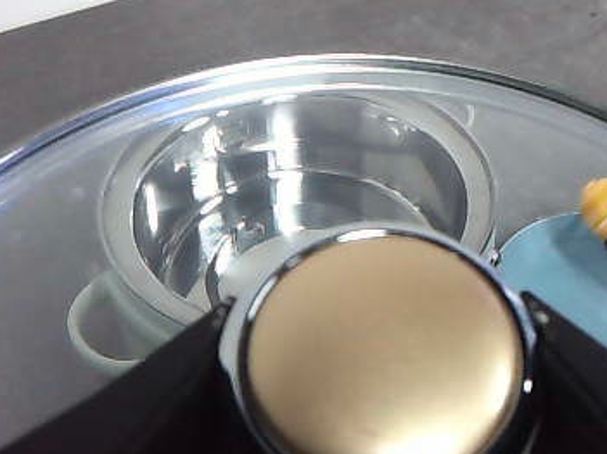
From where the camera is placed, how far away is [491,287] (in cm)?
10.6

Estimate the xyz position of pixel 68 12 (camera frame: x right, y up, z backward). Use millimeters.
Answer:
(-249, 229, -851)

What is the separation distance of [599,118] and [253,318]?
130 millimetres

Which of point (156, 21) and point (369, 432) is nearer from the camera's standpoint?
point (369, 432)

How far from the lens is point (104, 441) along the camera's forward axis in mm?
89

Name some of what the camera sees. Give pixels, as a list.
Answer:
- steamer [289,185]
- glass lid [21,247]

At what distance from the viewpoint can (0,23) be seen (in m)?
0.831

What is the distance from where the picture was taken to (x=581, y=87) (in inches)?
28.71

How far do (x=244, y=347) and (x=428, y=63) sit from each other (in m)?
0.126

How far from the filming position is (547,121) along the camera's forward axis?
0.658ft

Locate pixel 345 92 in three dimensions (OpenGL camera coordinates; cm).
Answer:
(1.1, 3.5, -20.2)

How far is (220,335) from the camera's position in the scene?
0.116 m

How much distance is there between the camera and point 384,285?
106 millimetres

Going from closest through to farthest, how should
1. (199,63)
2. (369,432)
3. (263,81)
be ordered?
1. (369,432)
2. (263,81)
3. (199,63)

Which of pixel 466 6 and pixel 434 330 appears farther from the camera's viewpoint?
pixel 466 6

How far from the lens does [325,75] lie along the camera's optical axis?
0.201 metres

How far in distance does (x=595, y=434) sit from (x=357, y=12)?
30.65 inches

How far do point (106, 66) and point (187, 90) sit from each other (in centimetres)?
61.8
